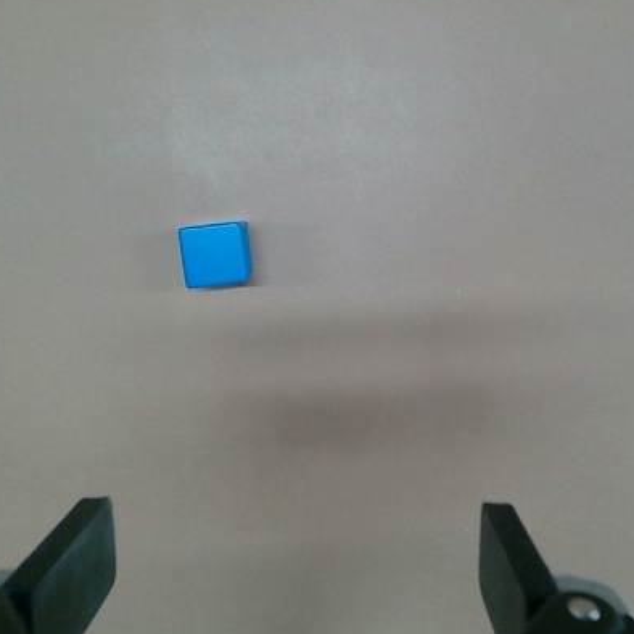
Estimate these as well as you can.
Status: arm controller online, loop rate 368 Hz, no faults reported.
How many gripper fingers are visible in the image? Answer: Two gripper fingers are visible.
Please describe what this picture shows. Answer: The picture shows a small blue cube resting on a plain greyish surface, with two dark gripper fingers visible at the lower corners.
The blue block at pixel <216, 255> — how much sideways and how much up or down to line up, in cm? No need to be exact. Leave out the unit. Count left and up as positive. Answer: (9, 5)
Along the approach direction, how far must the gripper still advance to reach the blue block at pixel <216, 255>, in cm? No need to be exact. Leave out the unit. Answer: 35
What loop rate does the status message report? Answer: The reported loop rate is 368 Hz.
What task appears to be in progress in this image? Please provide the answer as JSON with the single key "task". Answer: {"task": "positioning a gripper to pick up an object from a flat surface"}
